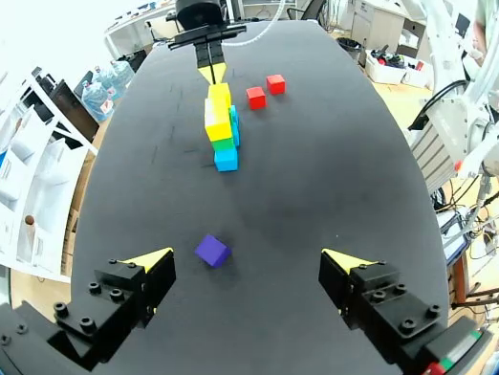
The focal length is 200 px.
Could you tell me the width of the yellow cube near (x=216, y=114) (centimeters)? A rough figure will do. about 3 centimeters
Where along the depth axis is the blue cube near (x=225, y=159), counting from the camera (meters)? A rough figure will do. about 0.30 meters
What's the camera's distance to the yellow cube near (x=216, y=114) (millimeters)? about 261 millimeters
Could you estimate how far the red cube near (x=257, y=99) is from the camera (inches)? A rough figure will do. about 14 inches
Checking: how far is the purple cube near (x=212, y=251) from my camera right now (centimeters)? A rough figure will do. about 24 centimeters
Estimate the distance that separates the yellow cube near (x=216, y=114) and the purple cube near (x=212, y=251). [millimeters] about 178 millimeters
